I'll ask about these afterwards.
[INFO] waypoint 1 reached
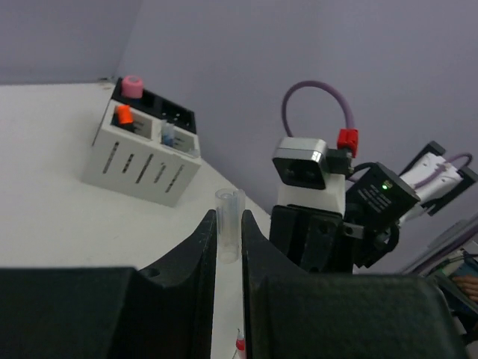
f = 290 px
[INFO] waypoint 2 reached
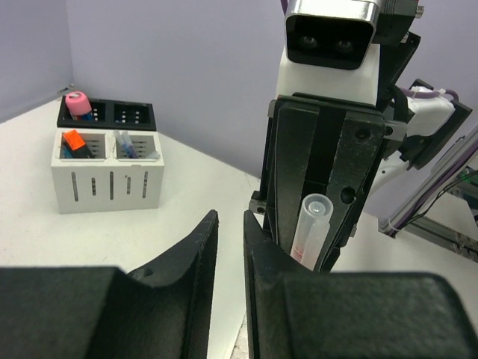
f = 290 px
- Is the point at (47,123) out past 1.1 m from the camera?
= Nope.
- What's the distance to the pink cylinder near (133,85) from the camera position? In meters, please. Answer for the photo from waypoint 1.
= 0.614
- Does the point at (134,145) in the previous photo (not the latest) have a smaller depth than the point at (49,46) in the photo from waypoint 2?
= Yep.
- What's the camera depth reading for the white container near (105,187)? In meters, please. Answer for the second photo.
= 0.551
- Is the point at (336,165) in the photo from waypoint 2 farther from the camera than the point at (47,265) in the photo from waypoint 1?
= Nope.
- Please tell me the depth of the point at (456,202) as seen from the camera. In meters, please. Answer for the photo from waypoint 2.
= 1.014
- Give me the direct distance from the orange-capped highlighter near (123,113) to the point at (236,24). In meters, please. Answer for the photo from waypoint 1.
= 0.408
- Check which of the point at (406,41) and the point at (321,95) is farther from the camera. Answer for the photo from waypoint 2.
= point at (406,41)
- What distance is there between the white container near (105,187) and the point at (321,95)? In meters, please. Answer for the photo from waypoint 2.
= 0.494
